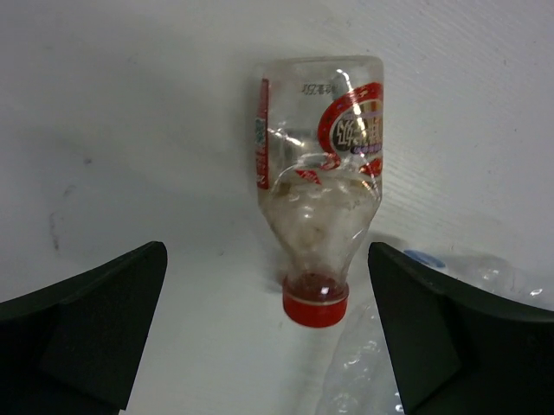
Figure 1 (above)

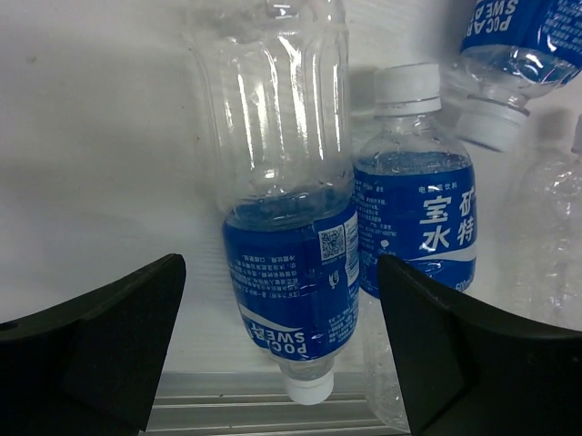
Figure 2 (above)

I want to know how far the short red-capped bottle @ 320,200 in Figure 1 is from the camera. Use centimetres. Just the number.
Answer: 18
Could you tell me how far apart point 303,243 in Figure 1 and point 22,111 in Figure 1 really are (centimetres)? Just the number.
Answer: 17
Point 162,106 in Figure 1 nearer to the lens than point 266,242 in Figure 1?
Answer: Yes
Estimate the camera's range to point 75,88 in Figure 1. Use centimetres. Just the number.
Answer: 18
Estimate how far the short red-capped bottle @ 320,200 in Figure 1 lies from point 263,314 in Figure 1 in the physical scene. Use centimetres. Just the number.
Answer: 10
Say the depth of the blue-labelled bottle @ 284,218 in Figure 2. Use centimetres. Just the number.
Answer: 15
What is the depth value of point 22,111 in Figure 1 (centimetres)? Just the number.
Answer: 18
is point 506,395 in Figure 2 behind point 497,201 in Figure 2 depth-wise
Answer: No
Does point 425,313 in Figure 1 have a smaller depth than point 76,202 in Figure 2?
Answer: Yes
